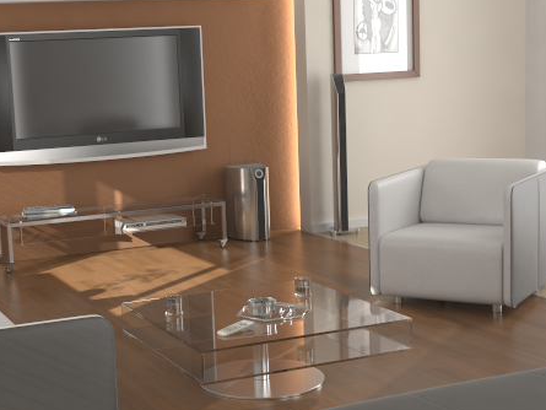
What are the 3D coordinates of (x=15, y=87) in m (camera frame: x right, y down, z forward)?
(-1.73, -0.79, 7.22)

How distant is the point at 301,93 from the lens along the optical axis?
8120 millimetres

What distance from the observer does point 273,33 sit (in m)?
8.14

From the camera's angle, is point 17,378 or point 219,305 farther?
point 219,305

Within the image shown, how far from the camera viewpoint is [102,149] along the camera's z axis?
24.8 feet

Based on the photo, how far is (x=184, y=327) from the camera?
4268mm

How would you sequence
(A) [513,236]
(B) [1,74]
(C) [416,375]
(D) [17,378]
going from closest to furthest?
(D) [17,378] → (C) [416,375] → (A) [513,236] → (B) [1,74]

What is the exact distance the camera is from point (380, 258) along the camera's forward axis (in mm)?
5743

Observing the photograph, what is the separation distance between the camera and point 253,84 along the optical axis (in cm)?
811

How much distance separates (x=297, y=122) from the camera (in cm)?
822

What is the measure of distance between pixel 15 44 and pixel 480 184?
10.5 ft

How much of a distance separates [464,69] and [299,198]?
5.45ft

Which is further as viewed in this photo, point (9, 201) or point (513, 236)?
point (9, 201)

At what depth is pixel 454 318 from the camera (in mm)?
5496

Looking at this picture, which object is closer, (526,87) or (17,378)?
(17,378)

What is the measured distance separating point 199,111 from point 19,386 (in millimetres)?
5084

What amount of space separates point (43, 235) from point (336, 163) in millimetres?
2182

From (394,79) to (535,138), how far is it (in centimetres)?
133

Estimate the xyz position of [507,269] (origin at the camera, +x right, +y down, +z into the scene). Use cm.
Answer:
(114, 32, 543)

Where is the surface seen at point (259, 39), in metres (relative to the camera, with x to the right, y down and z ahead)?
(-0.10, -1.22, 8.09)

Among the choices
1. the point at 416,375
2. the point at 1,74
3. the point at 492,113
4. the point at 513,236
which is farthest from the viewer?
the point at 492,113

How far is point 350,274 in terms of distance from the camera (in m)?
6.63

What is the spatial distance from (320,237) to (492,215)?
6.98 feet
